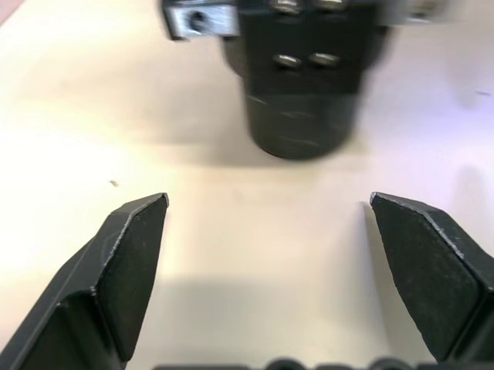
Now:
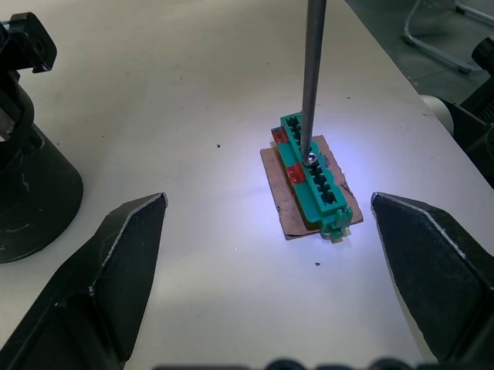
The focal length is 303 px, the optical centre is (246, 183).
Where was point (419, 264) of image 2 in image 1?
on the gripper
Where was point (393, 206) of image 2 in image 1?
on the gripper
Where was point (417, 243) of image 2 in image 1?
on the gripper
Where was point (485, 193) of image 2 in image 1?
out of view
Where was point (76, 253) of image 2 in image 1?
on the gripper
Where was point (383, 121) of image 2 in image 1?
out of view
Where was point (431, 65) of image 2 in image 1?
out of view
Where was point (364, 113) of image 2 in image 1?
out of view
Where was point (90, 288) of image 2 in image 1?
on the gripper
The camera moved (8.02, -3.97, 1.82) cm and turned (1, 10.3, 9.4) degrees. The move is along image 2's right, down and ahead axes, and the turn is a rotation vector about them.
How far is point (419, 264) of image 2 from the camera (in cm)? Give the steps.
Same point in image 1: it moves with the camera, so can't triangulate
Depth ≈ 7.4 cm
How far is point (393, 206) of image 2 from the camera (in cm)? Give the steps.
Same point in image 1: it moves with the camera, so can't triangulate
Depth ≈ 8.6 cm
